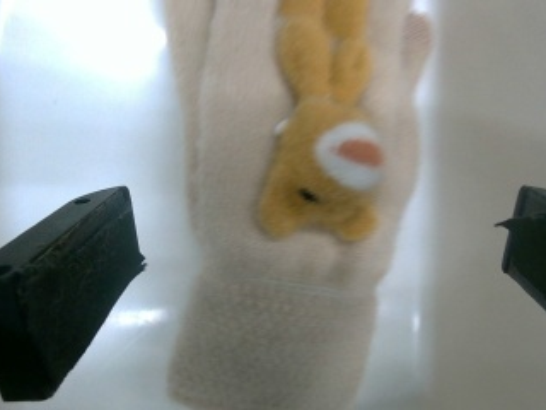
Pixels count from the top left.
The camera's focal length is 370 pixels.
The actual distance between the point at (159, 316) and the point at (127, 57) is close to 10.1 cm.
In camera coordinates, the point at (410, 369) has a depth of 18.1 cm.
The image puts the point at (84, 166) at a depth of 13.9 cm.
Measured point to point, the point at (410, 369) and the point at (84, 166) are 17.4 cm apart.
